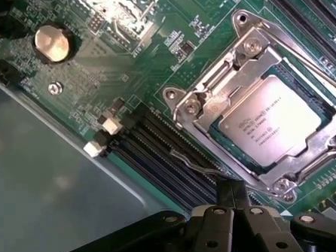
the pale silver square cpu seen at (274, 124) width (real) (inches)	1.7
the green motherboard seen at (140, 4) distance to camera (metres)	0.152
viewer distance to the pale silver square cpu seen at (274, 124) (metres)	0.157
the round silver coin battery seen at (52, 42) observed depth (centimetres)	16.0
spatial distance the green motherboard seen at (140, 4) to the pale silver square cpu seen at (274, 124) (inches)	3.7
